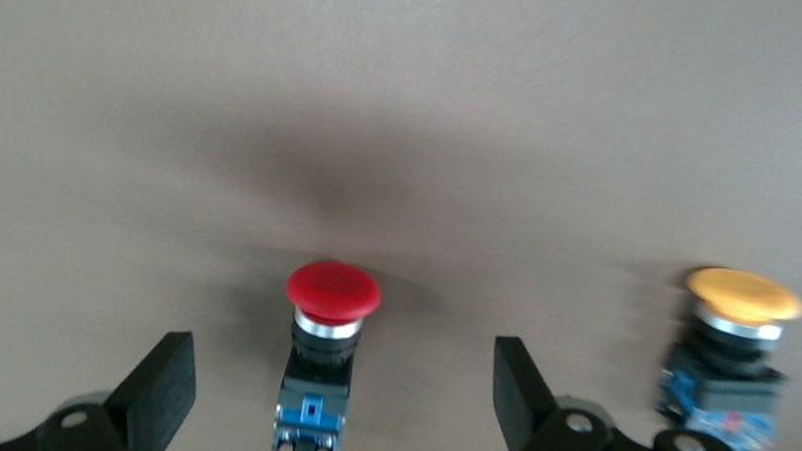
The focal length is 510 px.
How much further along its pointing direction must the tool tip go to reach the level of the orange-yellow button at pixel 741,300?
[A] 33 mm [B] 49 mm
B
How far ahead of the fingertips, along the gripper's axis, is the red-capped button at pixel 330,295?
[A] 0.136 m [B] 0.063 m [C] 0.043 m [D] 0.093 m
C
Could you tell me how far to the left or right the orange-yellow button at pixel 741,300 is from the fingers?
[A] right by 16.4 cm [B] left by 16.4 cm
A
